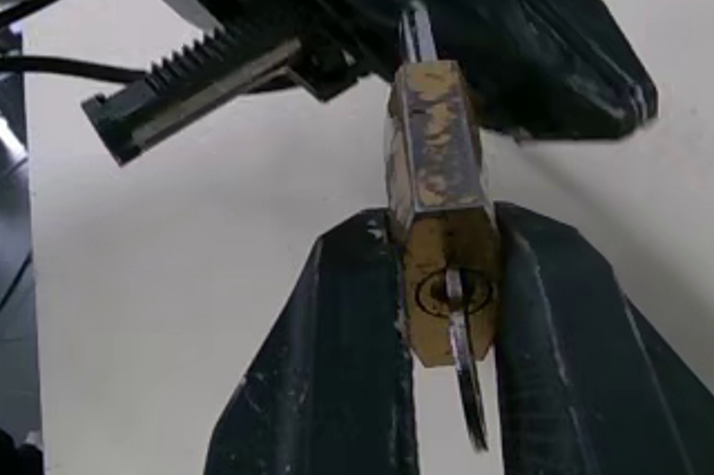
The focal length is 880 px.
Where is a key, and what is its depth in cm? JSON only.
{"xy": [465, 375], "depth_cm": 9.0}
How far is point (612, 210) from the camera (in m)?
0.272
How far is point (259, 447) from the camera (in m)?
0.065
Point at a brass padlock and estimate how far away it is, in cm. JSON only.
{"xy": [440, 208], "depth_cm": 8.7}
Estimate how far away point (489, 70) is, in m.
0.126
